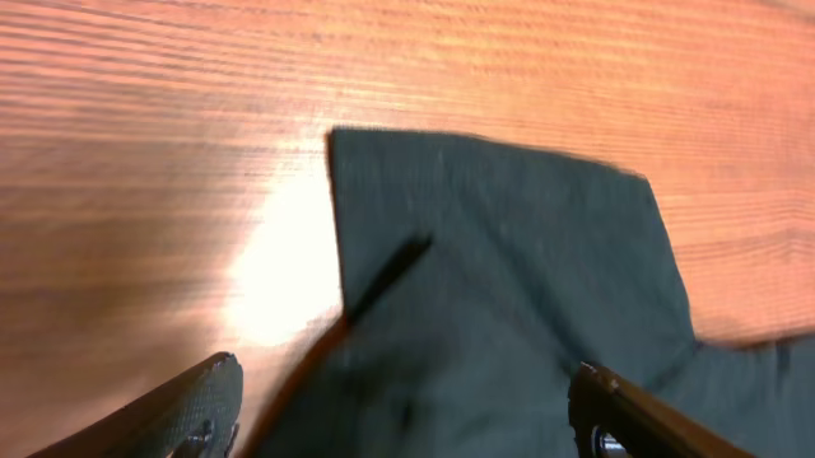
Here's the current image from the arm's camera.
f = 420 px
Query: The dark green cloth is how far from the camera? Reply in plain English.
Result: Roughly 7.3 inches from the viewpoint.
